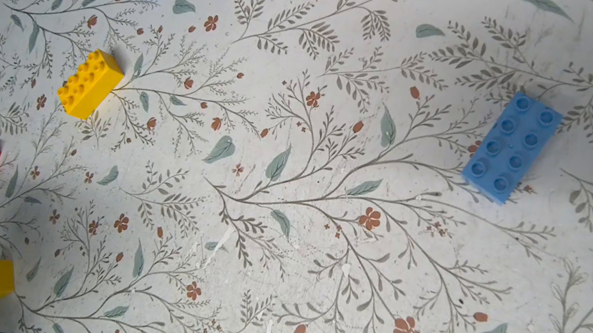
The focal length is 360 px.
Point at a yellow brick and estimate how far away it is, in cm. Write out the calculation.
Position in the image: (88, 86)
Endpoints: (66, 112), (113, 57)
Size in pixels = √((113 - 66)² + (112 - 57)²) = 72 px
Actual size ≈ 7.0 cm
Distance = focal length · actual size / size in pixels = 360 · 7.0 / 72 = 35.0 cm
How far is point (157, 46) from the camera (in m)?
0.38
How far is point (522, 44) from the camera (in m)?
0.26
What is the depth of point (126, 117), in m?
0.37
